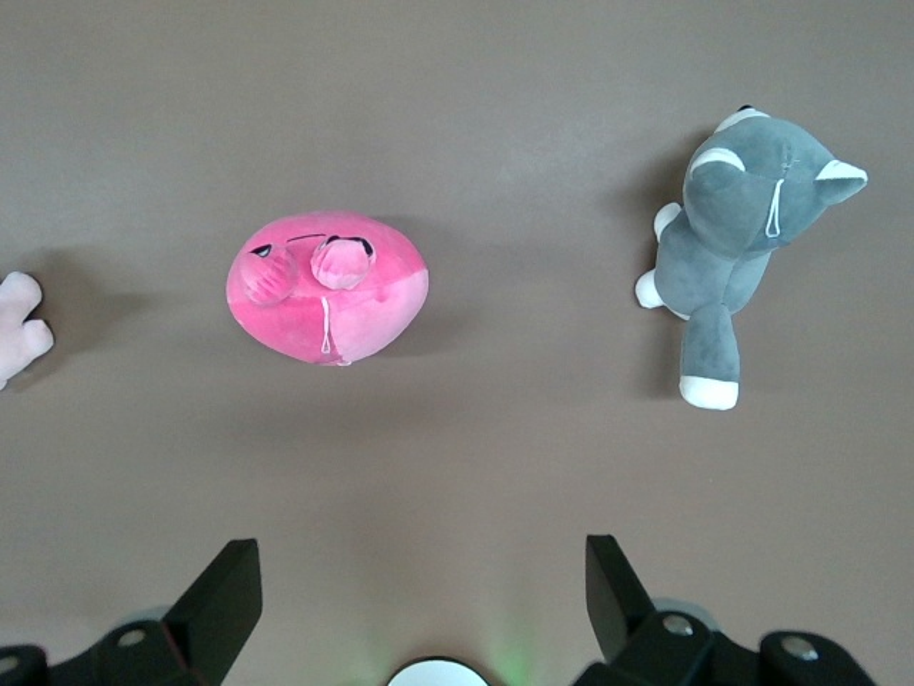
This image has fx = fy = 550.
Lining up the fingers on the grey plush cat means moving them 25.5 cm to the right and 15.9 cm up.
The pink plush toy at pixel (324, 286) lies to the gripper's left.
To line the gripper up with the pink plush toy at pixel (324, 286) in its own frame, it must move 7.4 cm up.
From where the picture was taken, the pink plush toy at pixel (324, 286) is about 46.3 cm away.
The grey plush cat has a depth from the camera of 43.7 cm.
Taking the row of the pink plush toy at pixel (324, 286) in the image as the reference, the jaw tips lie below it.
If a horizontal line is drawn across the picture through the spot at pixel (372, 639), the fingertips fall above it.
